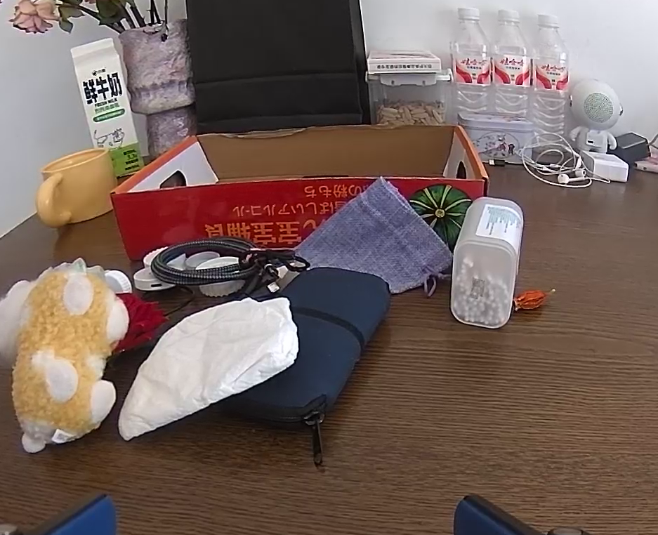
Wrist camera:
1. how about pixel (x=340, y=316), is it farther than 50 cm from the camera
nope
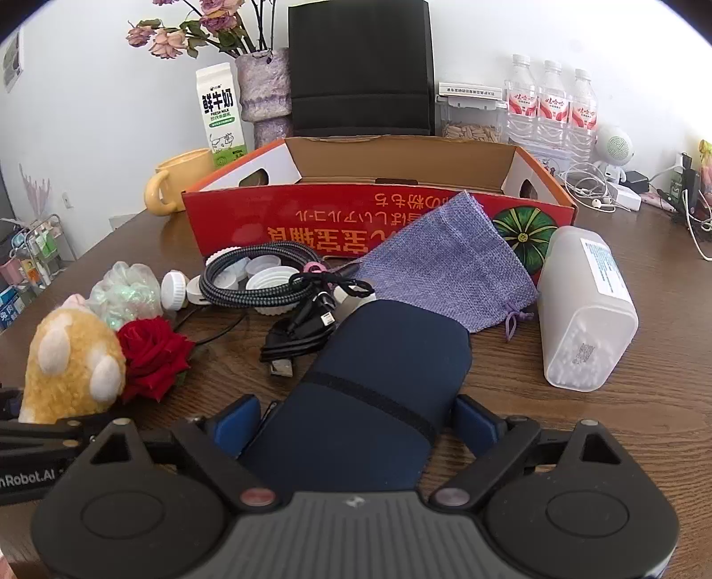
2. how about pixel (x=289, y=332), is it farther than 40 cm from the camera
nope
